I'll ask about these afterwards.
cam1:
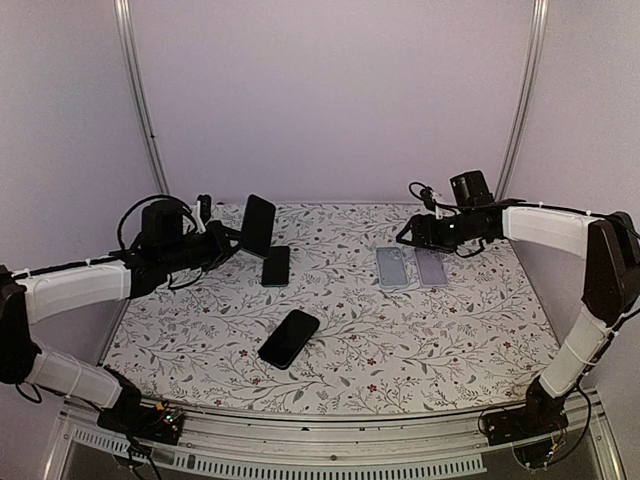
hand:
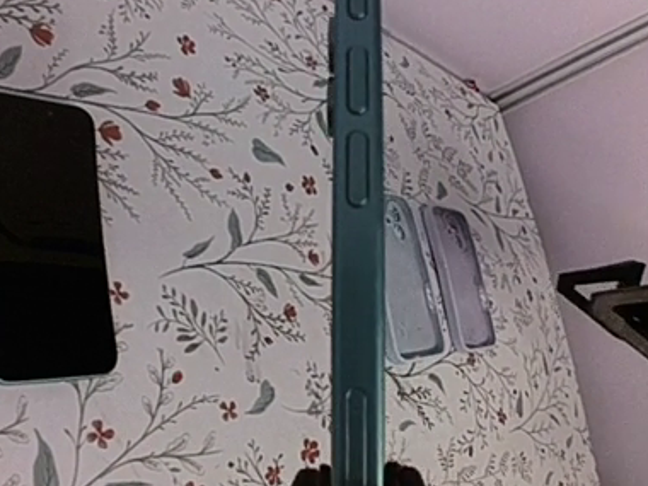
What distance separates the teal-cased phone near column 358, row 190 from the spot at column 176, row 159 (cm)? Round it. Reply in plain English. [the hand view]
In the real scene, the teal-cased phone near column 358, row 190 and the spot at column 176, row 159 are separated by 29 cm, point to point.
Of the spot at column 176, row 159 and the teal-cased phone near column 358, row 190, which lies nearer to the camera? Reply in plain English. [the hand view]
When the spot at column 176, row 159 and the teal-cased phone near column 358, row 190 are compared by distance to the camera, the closer is the teal-cased phone near column 358, row 190.
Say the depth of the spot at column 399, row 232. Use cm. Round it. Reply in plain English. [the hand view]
From the lens, the spot at column 399, row 232 is about 52 cm away.
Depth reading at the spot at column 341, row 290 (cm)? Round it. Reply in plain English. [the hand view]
The spot at column 341, row 290 appears at a camera distance of 8 cm.
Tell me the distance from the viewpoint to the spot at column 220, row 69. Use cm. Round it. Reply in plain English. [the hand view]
The distance between the lens and the spot at column 220, row 69 is 41 cm.
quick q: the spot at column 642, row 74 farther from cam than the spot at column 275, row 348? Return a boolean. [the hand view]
True
